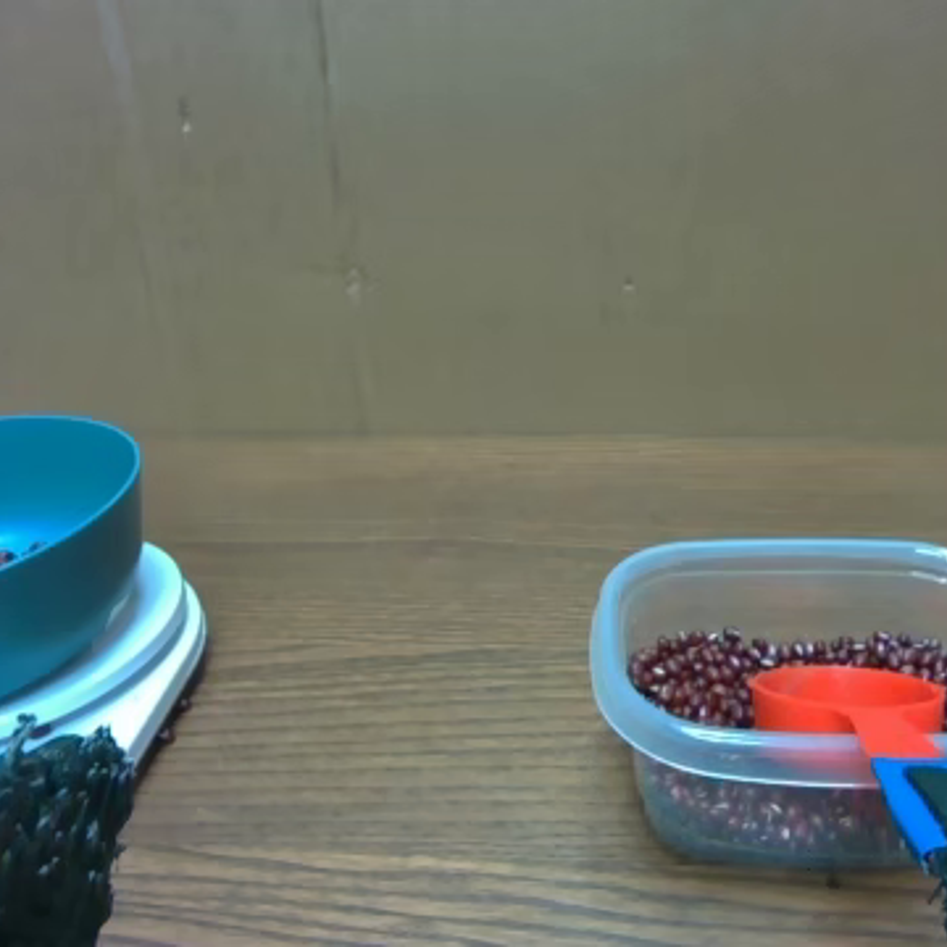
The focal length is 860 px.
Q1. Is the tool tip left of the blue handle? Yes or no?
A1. yes

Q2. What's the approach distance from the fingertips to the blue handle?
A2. around 7.3 centimeters

